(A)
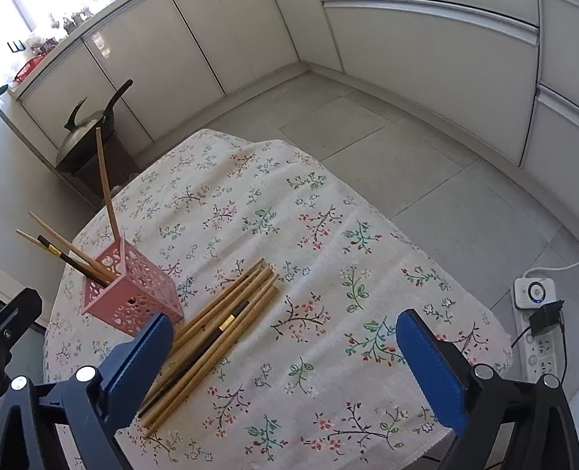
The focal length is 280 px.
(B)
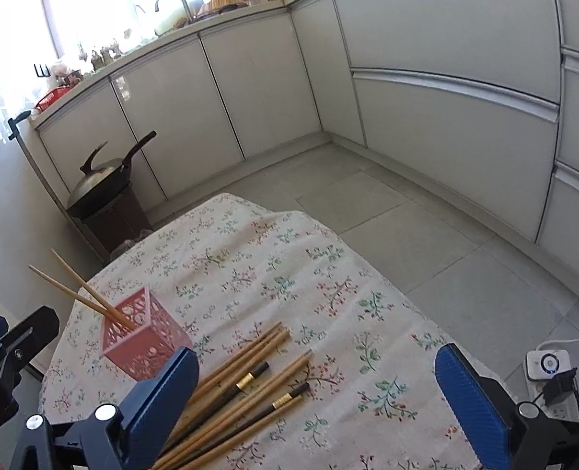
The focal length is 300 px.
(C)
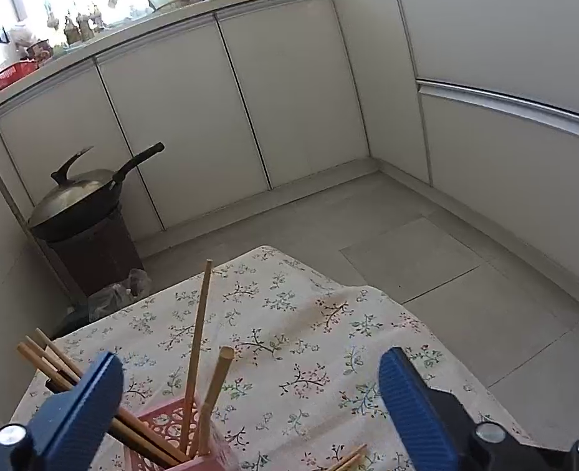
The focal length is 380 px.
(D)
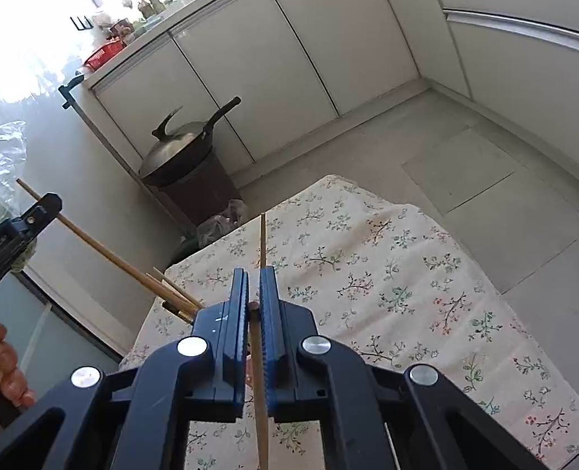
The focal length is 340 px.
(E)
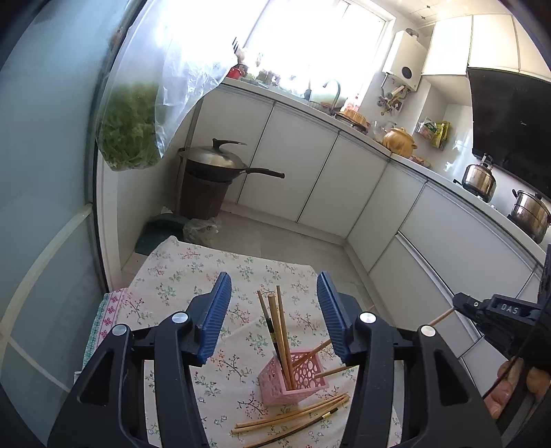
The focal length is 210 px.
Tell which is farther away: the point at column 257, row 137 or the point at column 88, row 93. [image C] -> point at column 257, row 137
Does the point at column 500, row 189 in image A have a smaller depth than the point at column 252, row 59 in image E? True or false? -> True
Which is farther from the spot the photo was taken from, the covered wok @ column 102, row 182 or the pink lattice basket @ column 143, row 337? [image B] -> covered wok
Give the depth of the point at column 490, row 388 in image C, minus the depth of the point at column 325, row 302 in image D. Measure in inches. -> 3.6
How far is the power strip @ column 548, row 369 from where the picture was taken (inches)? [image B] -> 12.7
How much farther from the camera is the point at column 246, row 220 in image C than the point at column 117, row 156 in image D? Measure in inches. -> 18.0
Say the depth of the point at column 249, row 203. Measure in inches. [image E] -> 51.0
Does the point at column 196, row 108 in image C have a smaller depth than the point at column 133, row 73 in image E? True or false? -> False
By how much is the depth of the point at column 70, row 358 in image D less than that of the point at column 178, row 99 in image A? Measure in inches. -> 21.9
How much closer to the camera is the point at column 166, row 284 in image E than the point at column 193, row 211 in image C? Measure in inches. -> 35.7
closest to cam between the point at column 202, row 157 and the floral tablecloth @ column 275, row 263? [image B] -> floral tablecloth @ column 275, row 263
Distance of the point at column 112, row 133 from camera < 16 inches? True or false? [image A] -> False
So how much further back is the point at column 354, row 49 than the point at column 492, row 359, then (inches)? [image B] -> 15.5
